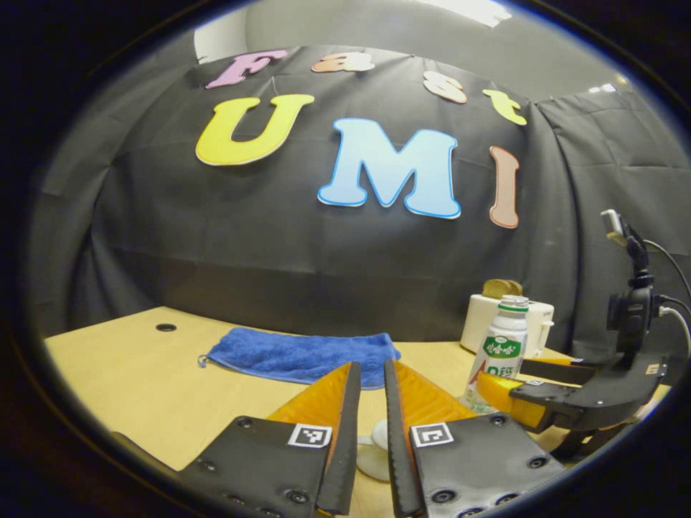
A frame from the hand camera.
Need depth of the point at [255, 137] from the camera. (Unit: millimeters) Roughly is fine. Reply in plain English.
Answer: 553 millimeters or so.
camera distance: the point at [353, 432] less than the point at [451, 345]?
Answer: yes
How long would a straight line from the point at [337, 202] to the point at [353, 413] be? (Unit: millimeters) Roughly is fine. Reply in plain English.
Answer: roughly 564 millimeters
